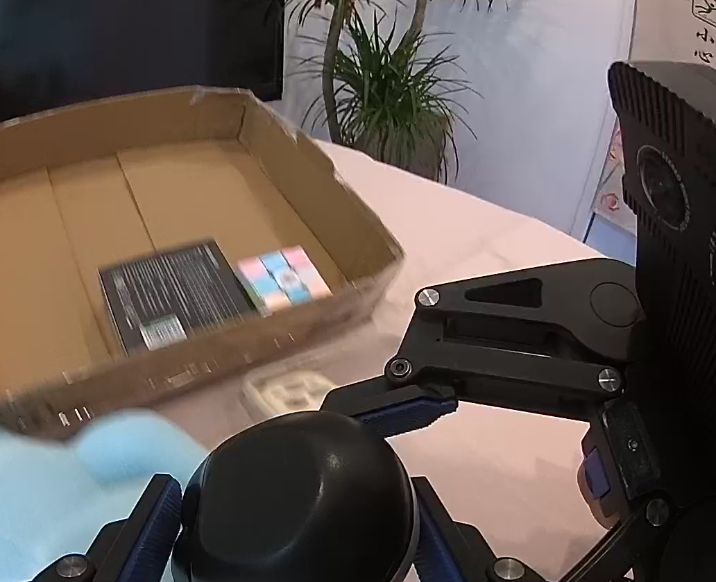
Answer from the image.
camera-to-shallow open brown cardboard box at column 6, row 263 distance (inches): 11.6
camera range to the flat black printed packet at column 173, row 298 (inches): 11.4
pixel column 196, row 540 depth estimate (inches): 3.7
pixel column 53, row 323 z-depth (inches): 10.9
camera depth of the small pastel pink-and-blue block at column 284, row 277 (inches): 12.9
